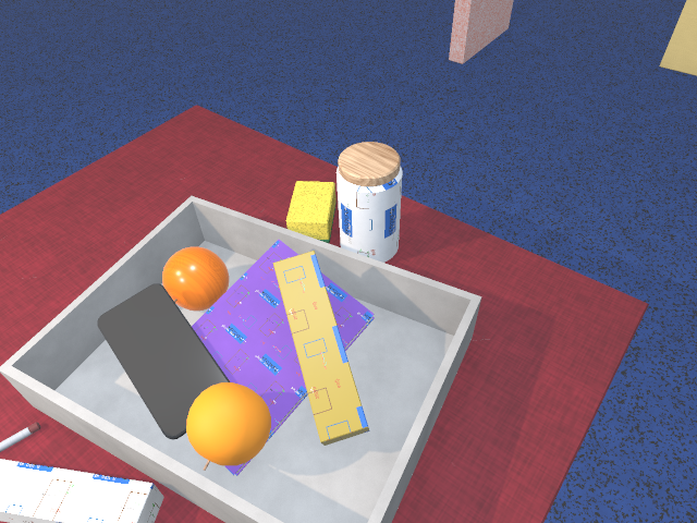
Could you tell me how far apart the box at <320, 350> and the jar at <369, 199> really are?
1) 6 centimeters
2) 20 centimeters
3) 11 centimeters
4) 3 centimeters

2

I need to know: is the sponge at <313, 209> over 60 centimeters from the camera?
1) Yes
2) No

1

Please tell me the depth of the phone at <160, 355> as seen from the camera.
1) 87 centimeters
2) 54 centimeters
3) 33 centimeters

2

